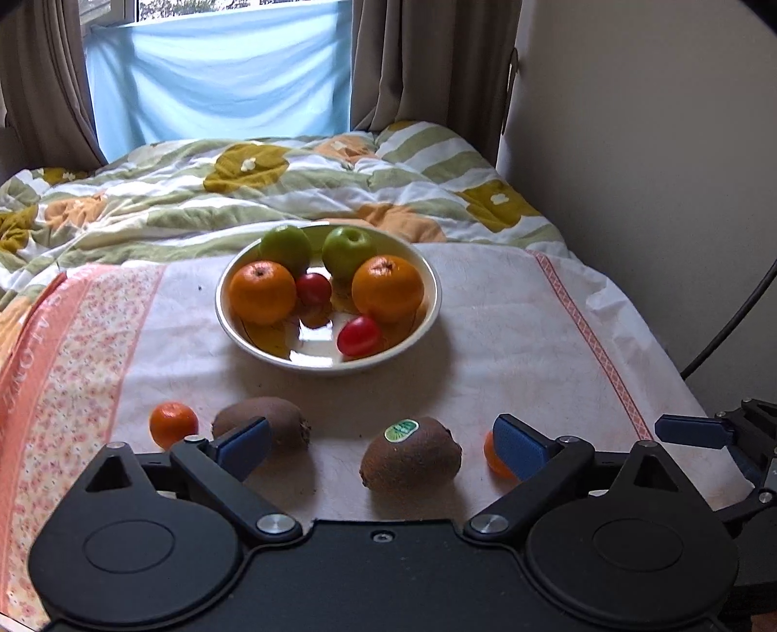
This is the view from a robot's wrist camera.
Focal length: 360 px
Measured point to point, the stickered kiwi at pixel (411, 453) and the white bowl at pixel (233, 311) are 19.4 centimetres apart.
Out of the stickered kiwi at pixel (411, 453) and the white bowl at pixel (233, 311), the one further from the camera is the white bowl.
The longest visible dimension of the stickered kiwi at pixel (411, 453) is 6.3 centimetres.
